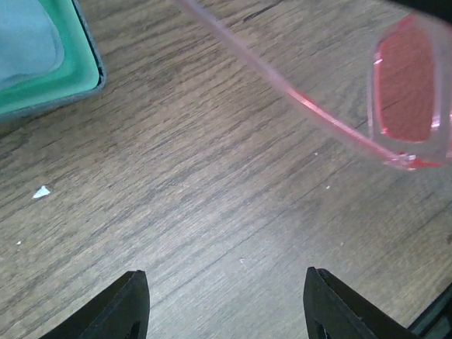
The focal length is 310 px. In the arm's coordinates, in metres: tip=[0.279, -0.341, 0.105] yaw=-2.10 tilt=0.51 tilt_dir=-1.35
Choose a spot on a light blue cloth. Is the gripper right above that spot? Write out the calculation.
Light blue cloth: at (17, 42)
Spot straight below the gripper: (166, 220)
Offset right in the image ≈ -0.070 m
Offset up in the image ≈ 0.094 m
Image right, in the arm's axes = (cos(yaw), sin(yaw)) = (cos(-2.10), sin(-2.10)) = (-0.505, -0.863)
Image up, in the arm's axes = (-sin(yaw), cos(yaw)) = (0.863, -0.505)
Move = offset right * image right + offset up * image up = -0.070 * (-0.505, -0.863) + 0.094 * (0.863, -0.505) = (0.116, 0.013) m
New position = tip + move = (0.279, -0.341) + (0.116, 0.013) = (0.395, -0.328) m
Distance to move = sqrt(0.116^2 + 0.013^2) = 0.117 m
Lined up (within 0.02 m)? 0.117 >= 0.02, so no
